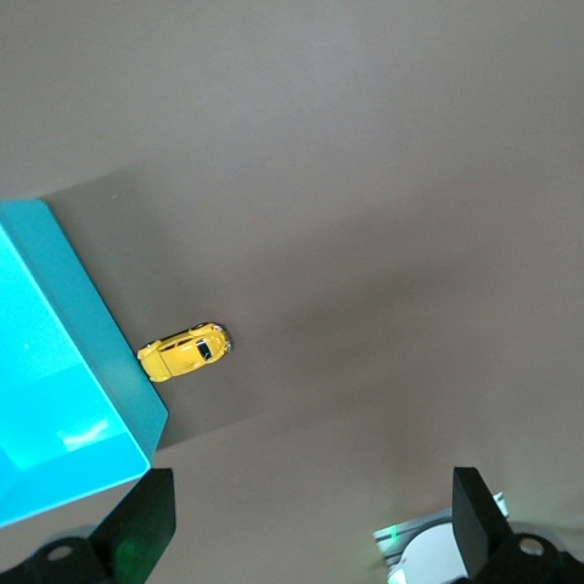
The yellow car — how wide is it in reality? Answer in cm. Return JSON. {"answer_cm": 4.6}
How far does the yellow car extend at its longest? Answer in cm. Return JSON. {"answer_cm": 11.0}
